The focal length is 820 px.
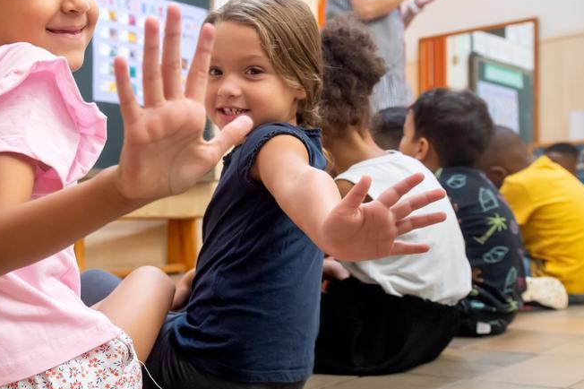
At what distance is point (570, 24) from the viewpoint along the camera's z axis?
5783 mm

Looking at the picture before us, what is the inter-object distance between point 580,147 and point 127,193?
535 centimetres

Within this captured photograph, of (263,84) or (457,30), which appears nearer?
(263,84)

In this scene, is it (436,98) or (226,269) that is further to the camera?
(436,98)

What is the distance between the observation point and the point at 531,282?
3.00m

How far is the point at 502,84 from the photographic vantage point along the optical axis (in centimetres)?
607

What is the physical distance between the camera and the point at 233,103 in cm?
134

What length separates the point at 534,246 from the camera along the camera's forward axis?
3.15 m

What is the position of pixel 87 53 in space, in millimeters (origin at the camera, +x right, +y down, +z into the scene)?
(-1043, -718, 4064)

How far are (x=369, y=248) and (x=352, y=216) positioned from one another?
0.13ft

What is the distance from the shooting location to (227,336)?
1.31 metres

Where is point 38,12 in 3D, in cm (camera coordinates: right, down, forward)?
(-31, -22, 96)

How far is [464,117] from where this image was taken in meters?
2.33

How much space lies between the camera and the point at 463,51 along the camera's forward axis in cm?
625

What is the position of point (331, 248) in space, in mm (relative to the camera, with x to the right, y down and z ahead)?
(43, 58, 898)

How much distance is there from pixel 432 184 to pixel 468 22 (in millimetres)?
4713

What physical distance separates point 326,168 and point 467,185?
44.5 inches

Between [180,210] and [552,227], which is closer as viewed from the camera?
[552,227]

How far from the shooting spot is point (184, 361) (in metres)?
1.33

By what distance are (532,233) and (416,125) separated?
955mm

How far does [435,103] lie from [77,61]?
1.49 metres

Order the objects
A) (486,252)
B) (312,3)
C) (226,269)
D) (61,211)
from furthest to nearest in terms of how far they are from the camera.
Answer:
(312,3), (486,252), (226,269), (61,211)

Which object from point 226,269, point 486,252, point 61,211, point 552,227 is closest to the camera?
point 61,211
